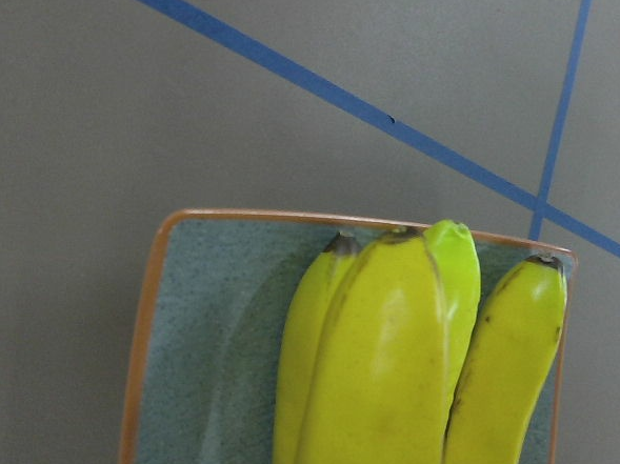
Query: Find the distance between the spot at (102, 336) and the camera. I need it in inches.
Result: 8.0 in.
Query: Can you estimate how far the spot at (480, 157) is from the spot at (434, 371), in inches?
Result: 7.9 in.
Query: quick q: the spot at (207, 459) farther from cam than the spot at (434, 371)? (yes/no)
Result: Yes.
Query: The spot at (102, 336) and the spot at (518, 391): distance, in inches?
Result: 6.9 in.
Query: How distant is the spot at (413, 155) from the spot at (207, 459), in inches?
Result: 7.4 in.
